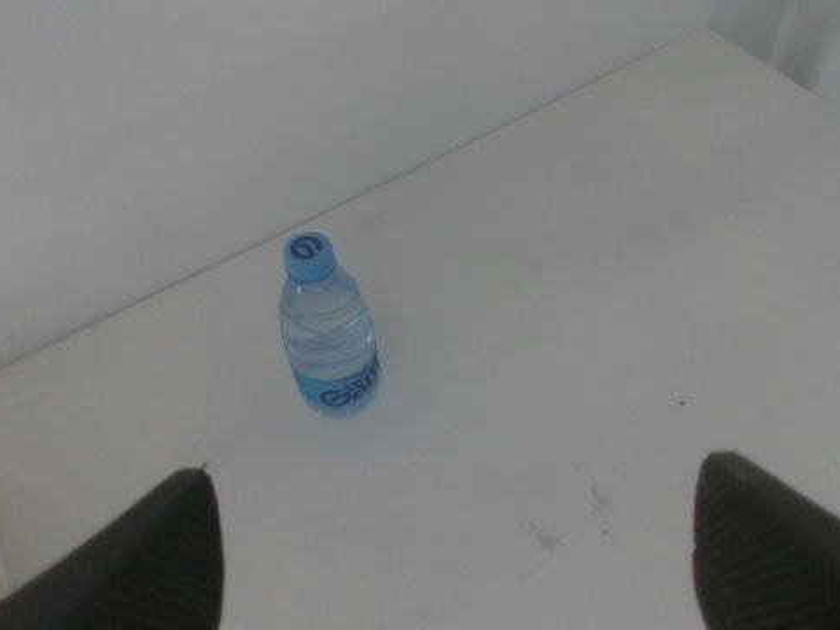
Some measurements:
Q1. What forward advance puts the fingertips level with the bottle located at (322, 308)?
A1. Around 0.387 m forward.

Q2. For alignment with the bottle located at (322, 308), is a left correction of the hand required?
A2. yes

